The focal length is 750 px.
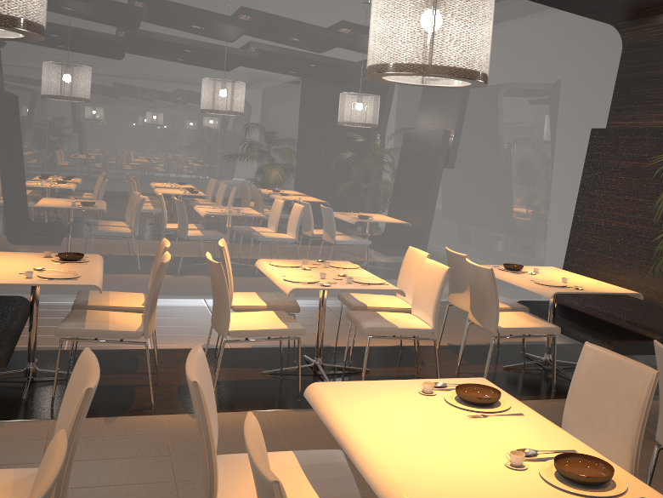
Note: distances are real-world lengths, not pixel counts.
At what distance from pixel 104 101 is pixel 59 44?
63 centimetres

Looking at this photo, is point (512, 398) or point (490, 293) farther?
point (490, 293)

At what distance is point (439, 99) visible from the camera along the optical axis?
7.86 m

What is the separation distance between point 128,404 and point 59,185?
3.06 m

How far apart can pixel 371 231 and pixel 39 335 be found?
133 inches

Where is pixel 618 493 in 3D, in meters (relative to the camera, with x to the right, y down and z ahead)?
(0.78, 0.66, 2.07)

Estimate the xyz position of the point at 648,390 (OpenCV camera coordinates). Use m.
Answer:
(1.18, 0.53, 2.80)

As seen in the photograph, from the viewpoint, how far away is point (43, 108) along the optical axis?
6818 mm

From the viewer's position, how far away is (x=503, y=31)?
7.95 m

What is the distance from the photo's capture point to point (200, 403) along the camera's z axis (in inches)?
92.9

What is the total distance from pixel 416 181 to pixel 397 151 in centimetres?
40

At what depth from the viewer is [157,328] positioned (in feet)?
21.2

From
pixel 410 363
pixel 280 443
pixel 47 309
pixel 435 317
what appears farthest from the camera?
pixel 47 309

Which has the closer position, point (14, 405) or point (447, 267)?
point (14, 405)

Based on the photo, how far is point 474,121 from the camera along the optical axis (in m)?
8.01

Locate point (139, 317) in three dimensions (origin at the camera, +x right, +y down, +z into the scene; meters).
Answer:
(-1.20, 0.43, 4.82)

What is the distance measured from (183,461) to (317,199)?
4127mm

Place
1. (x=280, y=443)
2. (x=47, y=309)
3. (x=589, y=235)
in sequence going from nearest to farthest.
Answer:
(x=280, y=443), (x=589, y=235), (x=47, y=309)

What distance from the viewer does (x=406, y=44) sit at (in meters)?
3.51

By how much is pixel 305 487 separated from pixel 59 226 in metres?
5.12

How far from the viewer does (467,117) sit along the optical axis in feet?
26.2

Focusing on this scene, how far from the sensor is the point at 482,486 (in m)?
2.08

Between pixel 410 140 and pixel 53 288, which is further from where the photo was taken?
pixel 410 140
